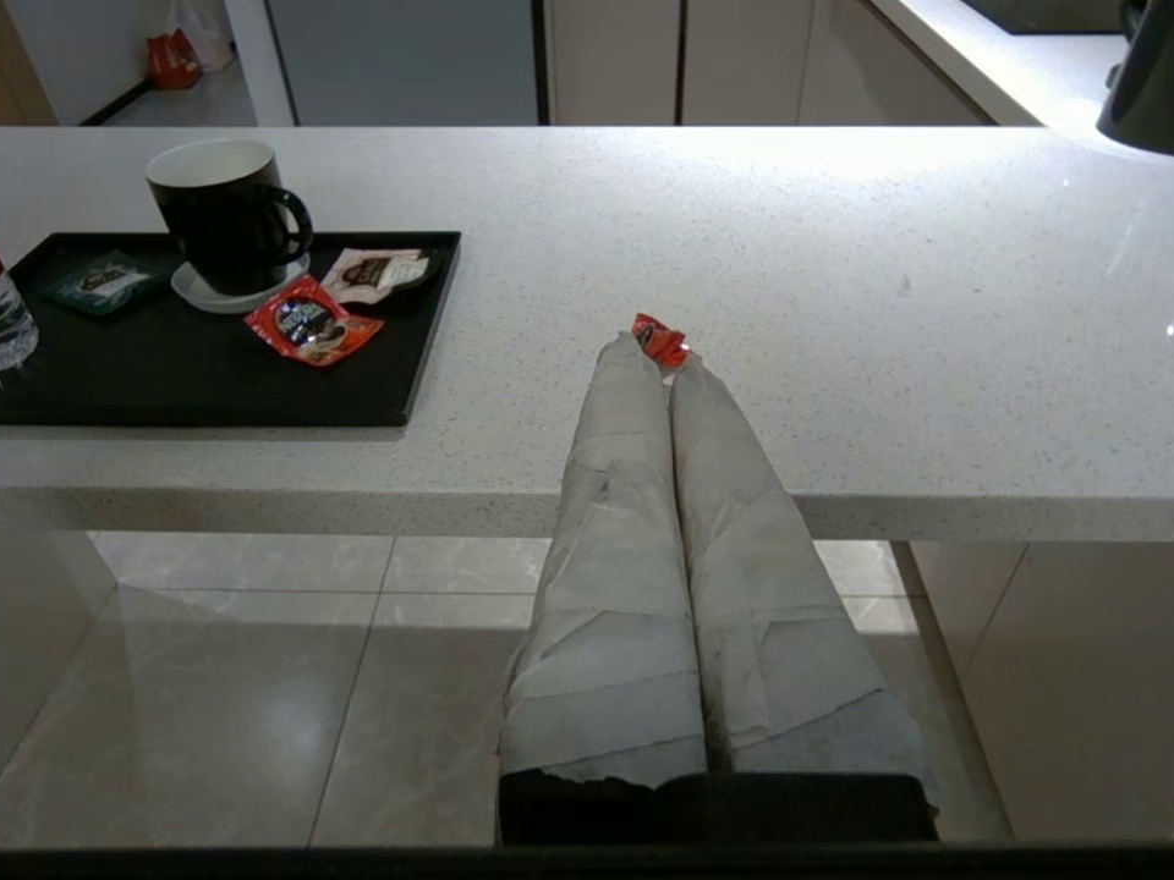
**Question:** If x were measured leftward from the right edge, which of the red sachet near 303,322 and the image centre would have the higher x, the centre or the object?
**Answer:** the object

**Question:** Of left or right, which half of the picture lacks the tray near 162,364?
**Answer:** right

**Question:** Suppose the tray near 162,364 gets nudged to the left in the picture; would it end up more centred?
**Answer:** no

